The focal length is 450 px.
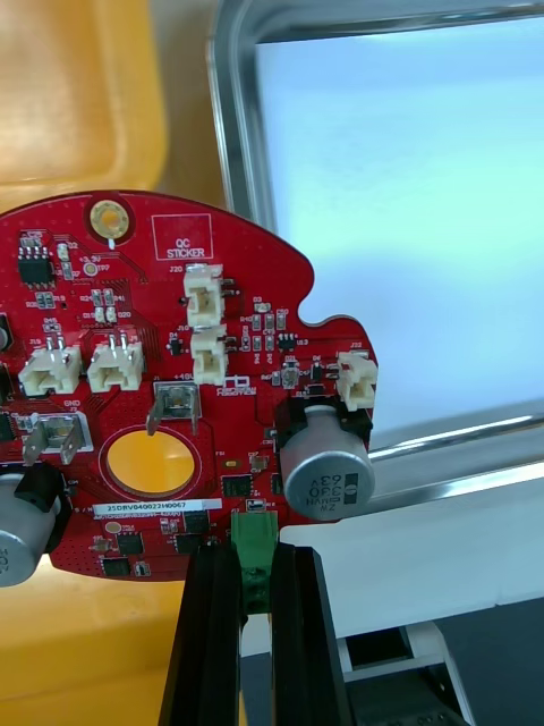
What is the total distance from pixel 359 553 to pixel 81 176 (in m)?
0.275

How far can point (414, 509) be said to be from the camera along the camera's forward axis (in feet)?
0.945

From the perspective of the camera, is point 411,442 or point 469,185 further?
point 411,442

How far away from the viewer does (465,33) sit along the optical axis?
20.5 cm

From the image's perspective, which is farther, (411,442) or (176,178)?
(411,442)

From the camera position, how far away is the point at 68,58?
0.188 m

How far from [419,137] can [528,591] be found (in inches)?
12.92

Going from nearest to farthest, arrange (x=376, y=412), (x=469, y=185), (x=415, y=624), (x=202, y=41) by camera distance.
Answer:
1. (x=202, y=41)
2. (x=469, y=185)
3. (x=376, y=412)
4. (x=415, y=624)

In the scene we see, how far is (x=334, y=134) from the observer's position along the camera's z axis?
0.689 ft

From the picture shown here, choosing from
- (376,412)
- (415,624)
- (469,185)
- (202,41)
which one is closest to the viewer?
(202,41)

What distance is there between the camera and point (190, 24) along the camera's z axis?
192mm

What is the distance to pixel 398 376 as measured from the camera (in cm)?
25.3

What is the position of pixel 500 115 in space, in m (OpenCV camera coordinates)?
(0.119, -0.118, 0.219)

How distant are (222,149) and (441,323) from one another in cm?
15.0

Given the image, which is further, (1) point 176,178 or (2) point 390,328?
(2) point 390,328

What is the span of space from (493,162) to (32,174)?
224 mm

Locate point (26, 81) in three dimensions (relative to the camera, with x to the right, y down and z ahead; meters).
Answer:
(-0.100, -0.116, 0.188)

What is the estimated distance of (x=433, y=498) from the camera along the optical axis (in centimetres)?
24.5

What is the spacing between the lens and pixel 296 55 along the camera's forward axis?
0.197m

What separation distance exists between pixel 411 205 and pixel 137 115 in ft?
0.455

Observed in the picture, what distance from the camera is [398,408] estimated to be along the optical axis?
0.260 meters

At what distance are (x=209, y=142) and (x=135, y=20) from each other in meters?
0.056

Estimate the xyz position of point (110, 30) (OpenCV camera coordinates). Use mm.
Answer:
(-64, -137, 187)
